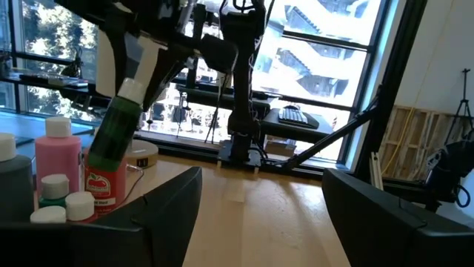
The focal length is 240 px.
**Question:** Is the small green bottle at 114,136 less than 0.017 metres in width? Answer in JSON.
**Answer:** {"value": false}

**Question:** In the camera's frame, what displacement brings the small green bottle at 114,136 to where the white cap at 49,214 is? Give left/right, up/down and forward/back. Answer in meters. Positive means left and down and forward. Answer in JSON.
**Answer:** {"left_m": 0.056, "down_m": 0.076, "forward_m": -0.014}

